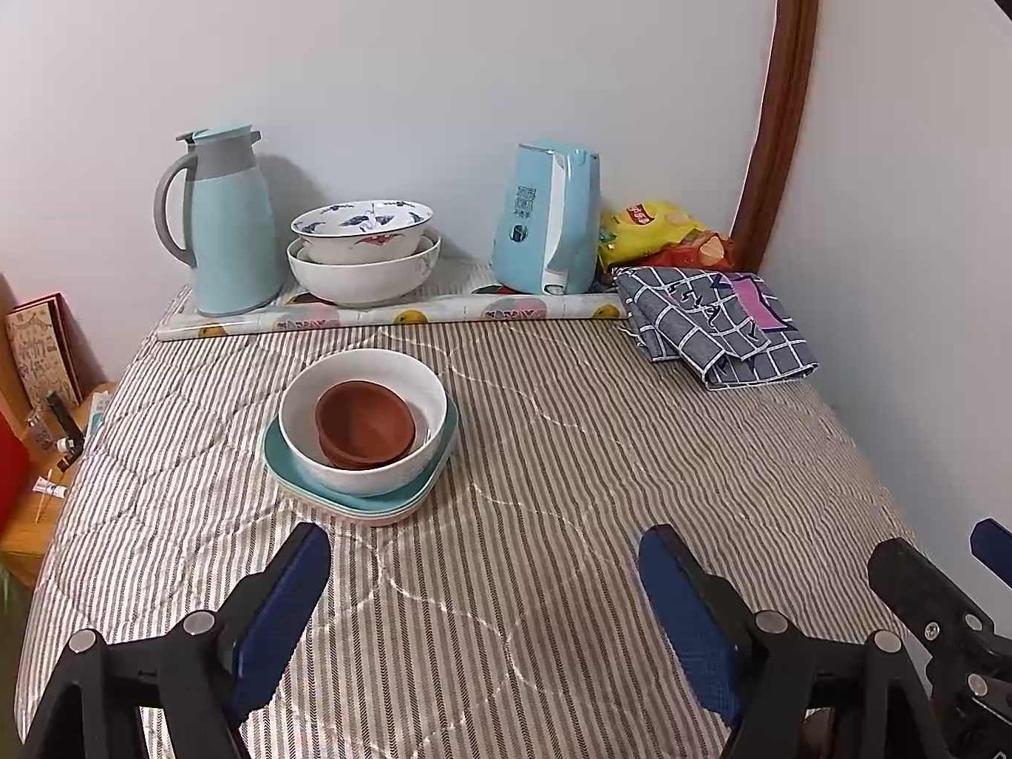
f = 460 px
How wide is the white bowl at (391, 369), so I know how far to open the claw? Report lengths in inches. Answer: approx. 4.7 inches
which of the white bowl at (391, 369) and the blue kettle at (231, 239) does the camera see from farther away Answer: the blue kettle
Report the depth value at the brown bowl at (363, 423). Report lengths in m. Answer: approx. 0.327 metres
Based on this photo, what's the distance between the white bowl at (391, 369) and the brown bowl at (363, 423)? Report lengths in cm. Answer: approx. 5.0 centimetres
